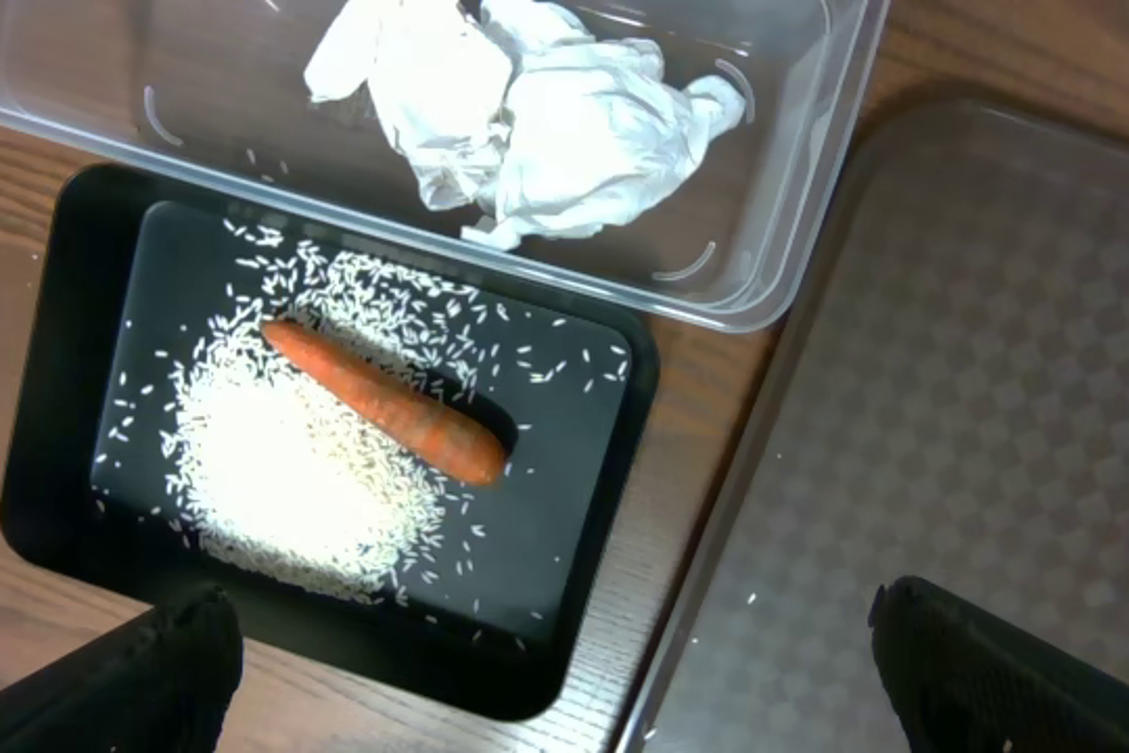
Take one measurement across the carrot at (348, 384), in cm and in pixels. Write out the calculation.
Physical size ≈ 12.7 cm
Edge pixels: (265, 337), (500, 470)
Apparent size = √((500 - 265)² + (470 - 337)²) = 270 px
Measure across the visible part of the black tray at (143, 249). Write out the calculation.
Physical size ≈ 27.9 cm
Edge pixels: (28, 361), (608, 527)
Apparent size = √((608 - 28)² + (527 - 361)²) = 603 px
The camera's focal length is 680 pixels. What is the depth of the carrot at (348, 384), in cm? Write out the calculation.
Depth = focal length · physical size / apparent size = 680 · 12.7 / 270 = 32.0 cm
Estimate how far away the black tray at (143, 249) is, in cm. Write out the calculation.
Depth = focal length · physical size / apparent size = 680 · 27.9 / 603 = 31.5 cm
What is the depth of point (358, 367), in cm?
31.0
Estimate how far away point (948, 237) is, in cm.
29.8
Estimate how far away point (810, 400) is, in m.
0.31
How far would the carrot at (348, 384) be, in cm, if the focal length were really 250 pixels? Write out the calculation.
Depth = focal length · physical size / apparent size = 250 · 12.7 / 270 = 11.8 cm
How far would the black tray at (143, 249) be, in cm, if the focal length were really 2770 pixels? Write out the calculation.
Depth = focal length · physical size / apparent size = 2770 · 27.9 / 603 = 128.2 cm
